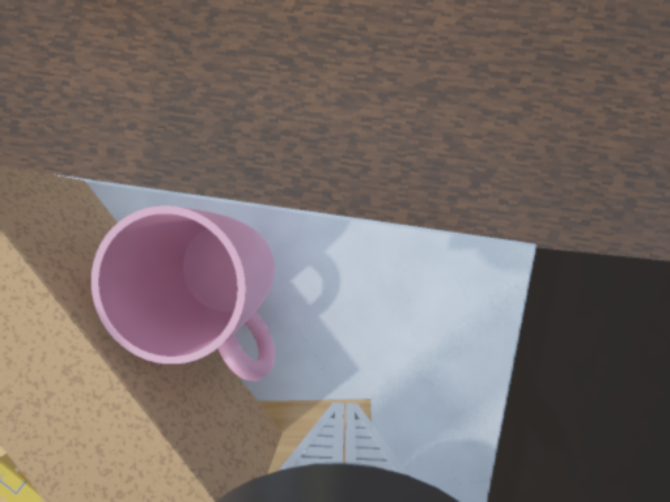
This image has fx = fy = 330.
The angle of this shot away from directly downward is 5°.
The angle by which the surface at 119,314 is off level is 90°.
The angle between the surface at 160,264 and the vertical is 5°.
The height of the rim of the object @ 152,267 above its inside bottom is 7.0 cm.
